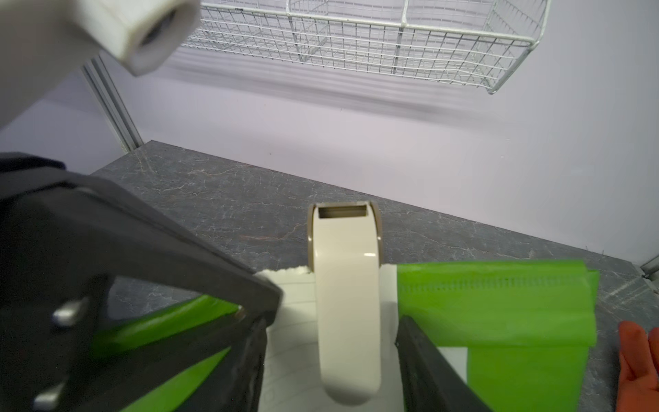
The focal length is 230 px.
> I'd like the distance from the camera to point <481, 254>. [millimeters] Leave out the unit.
420
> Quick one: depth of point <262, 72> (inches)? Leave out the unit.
17.4
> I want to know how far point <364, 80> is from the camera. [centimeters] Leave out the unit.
39.8
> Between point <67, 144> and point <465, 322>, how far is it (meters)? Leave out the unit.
0.759
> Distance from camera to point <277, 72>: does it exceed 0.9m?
no
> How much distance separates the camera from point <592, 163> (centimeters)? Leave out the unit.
35.3
